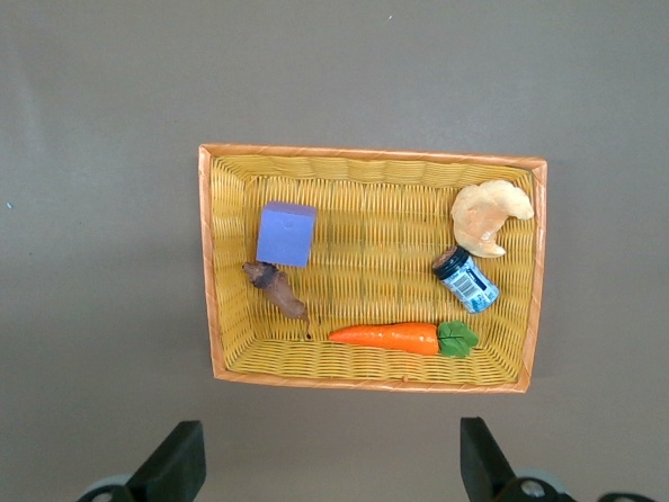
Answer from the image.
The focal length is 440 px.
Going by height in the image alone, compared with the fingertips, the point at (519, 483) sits lower.
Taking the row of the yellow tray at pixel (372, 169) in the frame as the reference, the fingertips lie below it.
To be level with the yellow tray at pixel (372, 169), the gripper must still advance 14 inches.
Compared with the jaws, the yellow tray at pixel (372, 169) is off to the right.
